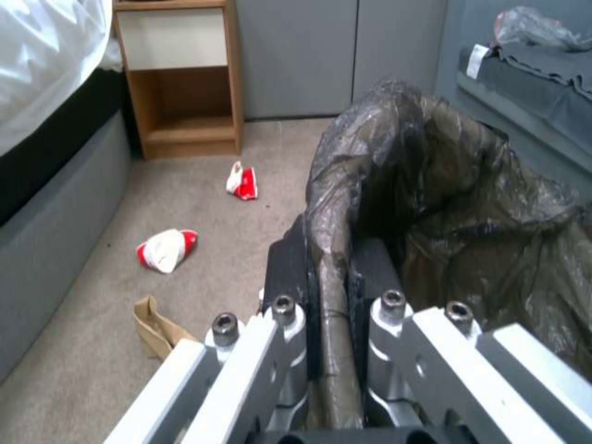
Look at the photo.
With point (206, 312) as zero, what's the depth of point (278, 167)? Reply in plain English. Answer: Relative to point (206, 312), point (278, 167) is further back by 19.1 inches.
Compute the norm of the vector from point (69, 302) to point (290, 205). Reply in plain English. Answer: The Euclidean distance from point (69, 302) to point (290, 205) measures 25.5 inches.
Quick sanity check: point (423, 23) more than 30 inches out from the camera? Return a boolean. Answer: True
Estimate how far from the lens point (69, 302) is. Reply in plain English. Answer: Seen from the camera, point (69, 302) lies at a depth of 29.7 inches.
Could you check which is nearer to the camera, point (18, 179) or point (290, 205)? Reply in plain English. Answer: Between point (18, 179) and point (290, 205), the one that comes first in depth is point (18, 179).
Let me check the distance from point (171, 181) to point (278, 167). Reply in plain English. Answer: Measured in 3D, the distance from point (171, 181) to point (278, 167) is 16.2 inches.
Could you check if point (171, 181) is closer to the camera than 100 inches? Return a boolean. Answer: True
